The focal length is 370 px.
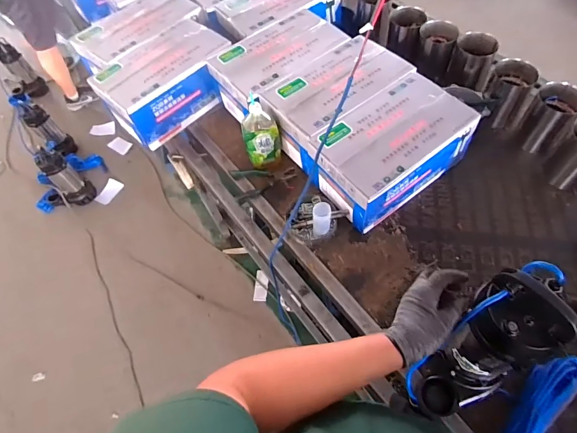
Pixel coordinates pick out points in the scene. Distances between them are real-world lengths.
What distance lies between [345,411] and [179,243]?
5.383ft

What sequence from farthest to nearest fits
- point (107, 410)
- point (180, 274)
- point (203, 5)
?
point (180, 274)
point (107, 410)
point (203, 5)

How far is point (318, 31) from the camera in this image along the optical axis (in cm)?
117.9

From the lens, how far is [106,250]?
2000 millimetres

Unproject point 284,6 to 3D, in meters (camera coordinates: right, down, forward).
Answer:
(-0.012, -0.733, 1.276)

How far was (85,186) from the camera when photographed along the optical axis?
2.099m

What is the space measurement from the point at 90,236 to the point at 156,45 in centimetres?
124.6

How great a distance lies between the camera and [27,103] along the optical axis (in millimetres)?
2095

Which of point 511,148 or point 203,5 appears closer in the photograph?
point 511,148

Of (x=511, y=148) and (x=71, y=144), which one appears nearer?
(x=511, y=148)

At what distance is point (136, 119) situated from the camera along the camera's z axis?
1.105 m

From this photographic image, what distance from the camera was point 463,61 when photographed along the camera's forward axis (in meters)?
1.152

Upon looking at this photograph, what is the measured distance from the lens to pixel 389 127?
92.9 centimetres

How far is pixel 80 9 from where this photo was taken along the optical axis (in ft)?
5.109

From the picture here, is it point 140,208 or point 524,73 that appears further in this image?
point 140,208

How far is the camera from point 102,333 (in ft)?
5.651

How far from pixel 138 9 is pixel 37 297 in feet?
4.799

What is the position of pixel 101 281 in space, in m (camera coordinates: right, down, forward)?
(-0.936, 0.329, 1.889)

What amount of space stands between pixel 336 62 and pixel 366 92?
13.0cm

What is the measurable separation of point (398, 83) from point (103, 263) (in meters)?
1.696

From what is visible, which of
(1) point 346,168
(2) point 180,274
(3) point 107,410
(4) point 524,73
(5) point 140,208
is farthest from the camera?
(5) point 140,208

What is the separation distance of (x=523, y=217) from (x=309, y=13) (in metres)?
0.934

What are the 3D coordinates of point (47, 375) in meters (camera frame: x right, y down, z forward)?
(-1.045, 0.693, 1.646)
